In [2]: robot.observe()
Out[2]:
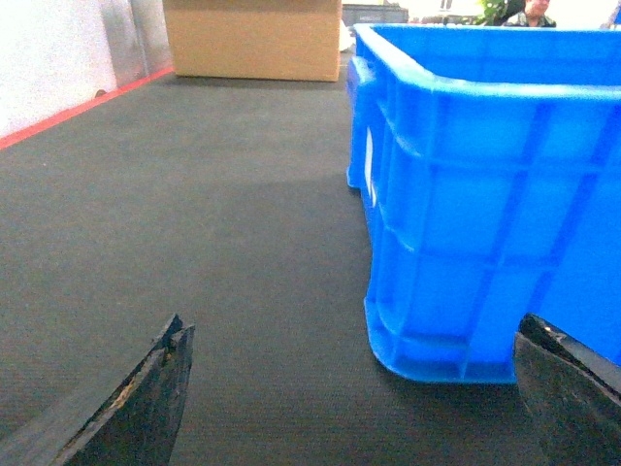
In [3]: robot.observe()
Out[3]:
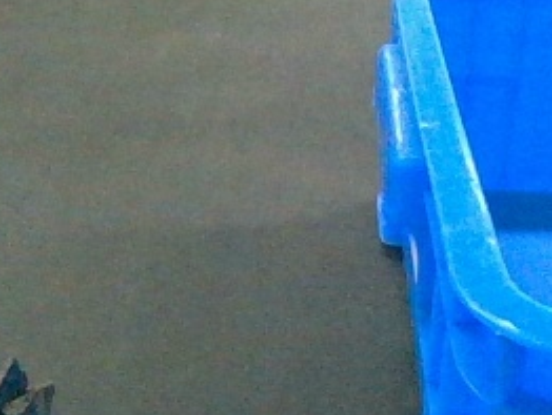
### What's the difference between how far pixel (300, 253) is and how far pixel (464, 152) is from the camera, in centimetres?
24.4

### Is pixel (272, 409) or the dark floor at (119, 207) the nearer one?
pixel (272, 409)

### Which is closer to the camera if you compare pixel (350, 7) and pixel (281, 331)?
pixel (281, 331)

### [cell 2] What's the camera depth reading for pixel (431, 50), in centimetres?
43.0

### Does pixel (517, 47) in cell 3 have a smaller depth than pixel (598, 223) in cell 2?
No

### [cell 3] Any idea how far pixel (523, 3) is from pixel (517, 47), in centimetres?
2.6

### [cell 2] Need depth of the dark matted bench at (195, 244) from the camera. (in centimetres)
36.1

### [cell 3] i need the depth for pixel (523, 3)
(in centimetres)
47.0

